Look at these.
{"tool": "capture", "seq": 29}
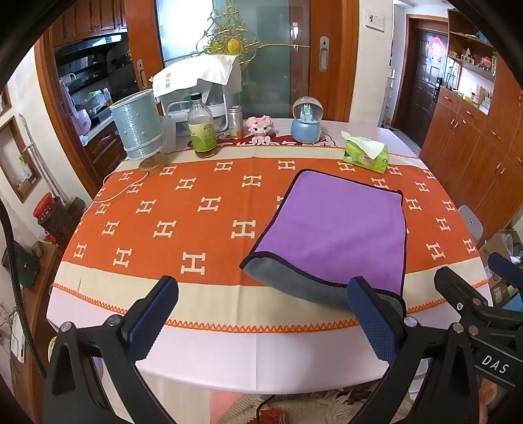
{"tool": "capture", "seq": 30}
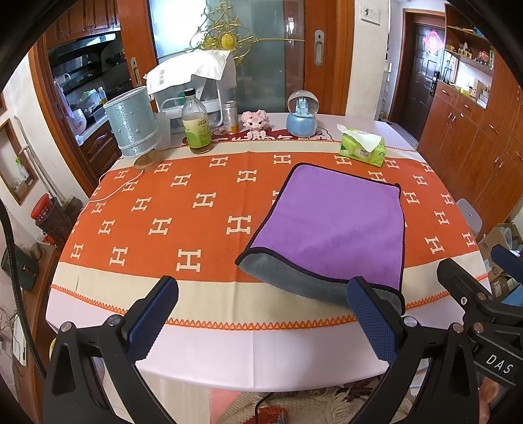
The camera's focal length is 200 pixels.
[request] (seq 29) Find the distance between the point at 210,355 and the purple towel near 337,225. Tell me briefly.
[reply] Somewhere around 33.1 centimetres.
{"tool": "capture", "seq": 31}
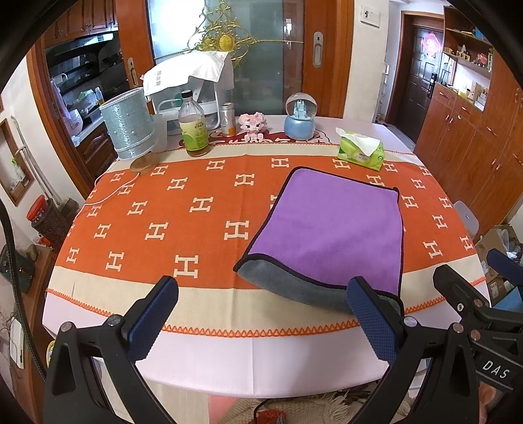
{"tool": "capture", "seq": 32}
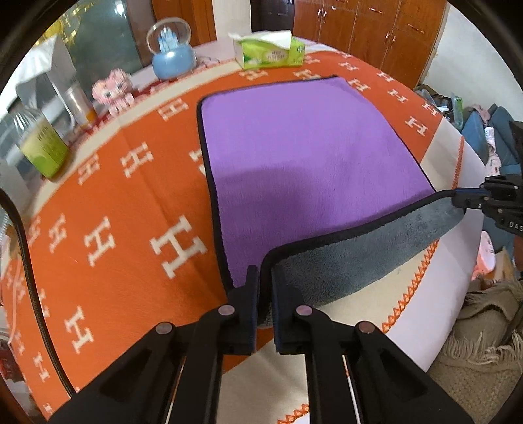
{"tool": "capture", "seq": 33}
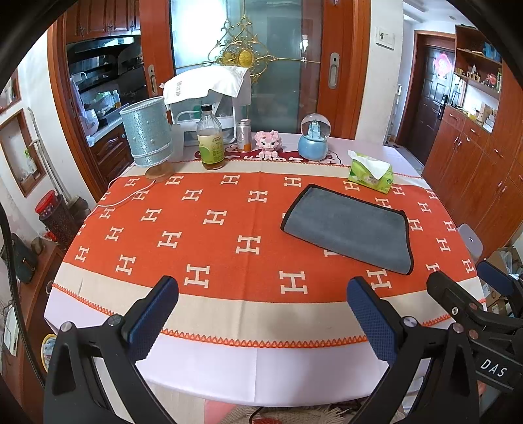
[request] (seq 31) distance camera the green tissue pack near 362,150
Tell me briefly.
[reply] Depth: 45.3 centimetres.
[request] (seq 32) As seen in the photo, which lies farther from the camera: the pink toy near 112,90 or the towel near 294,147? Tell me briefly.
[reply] Looks like the pink toy.
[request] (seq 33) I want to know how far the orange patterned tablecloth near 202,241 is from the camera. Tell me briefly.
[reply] About 40.6 centimetres from the camera.
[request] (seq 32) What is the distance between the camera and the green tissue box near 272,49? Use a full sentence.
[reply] The camera is 28.5 centimetres from the green tissue box near 272,49.
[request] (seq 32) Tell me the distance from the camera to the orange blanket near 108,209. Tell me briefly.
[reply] 19.7 centimetres from the camera.
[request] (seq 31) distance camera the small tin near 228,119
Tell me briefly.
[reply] It's about 58.9 centimetres away.
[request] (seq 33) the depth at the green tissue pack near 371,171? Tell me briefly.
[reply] I'd estimate 47.7 centimetres.
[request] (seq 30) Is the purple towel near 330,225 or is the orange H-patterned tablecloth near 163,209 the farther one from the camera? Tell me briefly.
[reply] the orange H-patterned tablecloth
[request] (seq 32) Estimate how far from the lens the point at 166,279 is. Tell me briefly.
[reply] Estimated at 16.6 centimetres.
